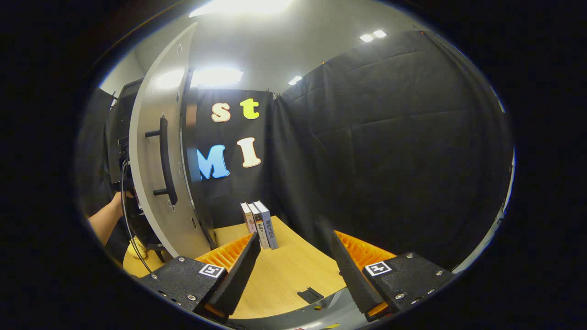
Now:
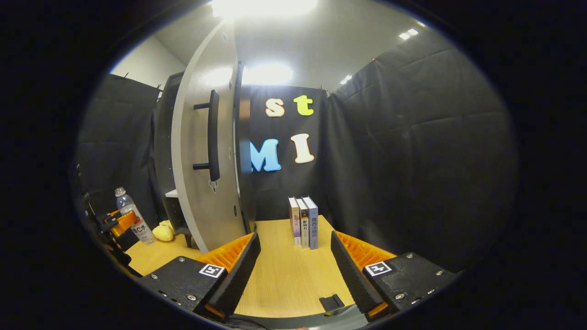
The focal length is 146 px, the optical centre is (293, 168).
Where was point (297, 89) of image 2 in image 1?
[244, 92]
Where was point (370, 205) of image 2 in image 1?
[320, 201]
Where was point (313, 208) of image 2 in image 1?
[265, 211]
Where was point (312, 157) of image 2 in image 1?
[258, 161]
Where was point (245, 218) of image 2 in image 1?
[204, 228]
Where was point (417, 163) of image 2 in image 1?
[361, 161]
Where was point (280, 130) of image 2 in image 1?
[226, 135]
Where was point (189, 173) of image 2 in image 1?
[151, 198]
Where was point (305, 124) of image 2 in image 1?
[250, 128]
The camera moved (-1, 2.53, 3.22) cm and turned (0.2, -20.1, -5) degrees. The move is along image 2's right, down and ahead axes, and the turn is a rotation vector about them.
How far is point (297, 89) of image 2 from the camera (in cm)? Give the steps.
In image 1: (244, 92)
Lens distortion: too large to triangulate
Depth ≈ 131.8 cm
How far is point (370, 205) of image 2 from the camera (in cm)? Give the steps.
In image 1: (320, 201)
Lens distortion: too large to triangulate
Depth ≈ 80.1 cm
